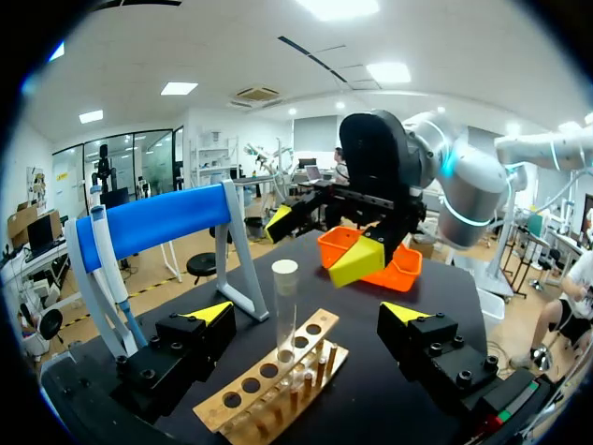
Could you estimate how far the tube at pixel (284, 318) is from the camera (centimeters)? The z-distance from the camera to the tube at pixel (284, 318) is 17.5 cm.
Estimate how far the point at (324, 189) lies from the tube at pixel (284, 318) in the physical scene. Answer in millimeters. The segment joining the tube at pixel (284, 318) and the point at (324, 189) has a length of 143 mm.
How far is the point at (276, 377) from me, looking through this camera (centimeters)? From where the picture was taken, the point at (276, 377) is about 17.6 cm away.
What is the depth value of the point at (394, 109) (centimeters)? Measured from the camera, the point at (394, 109) is 375.3 cm away.
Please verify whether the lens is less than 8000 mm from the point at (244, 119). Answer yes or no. Yes
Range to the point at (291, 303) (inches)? The depth of the point at (291, 303) is 6.7 in.
